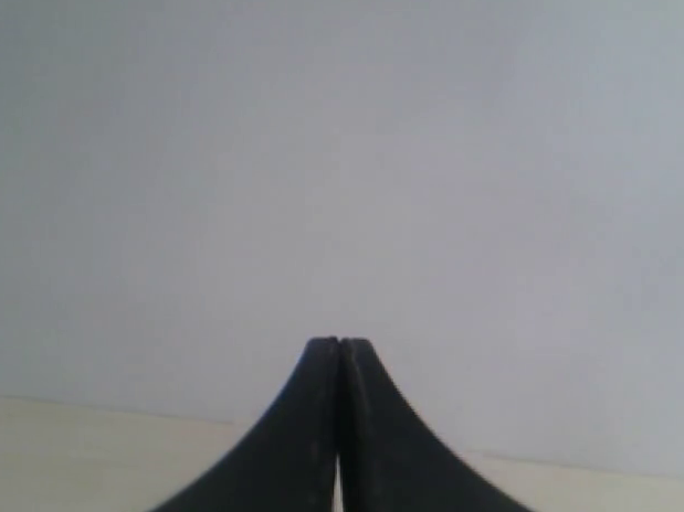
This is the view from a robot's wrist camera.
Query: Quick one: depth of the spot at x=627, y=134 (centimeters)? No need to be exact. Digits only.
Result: 59
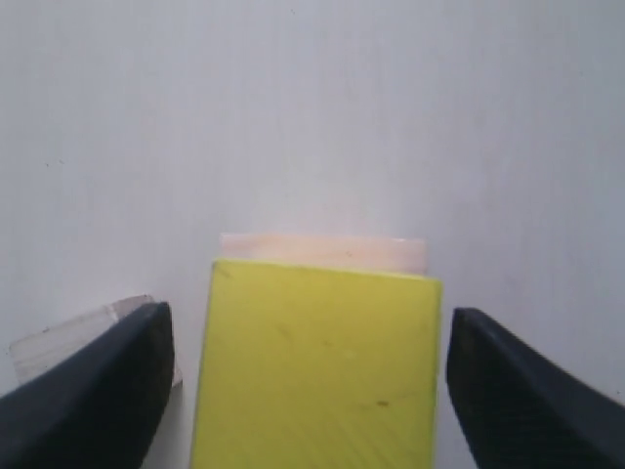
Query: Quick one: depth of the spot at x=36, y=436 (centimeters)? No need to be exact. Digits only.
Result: 6
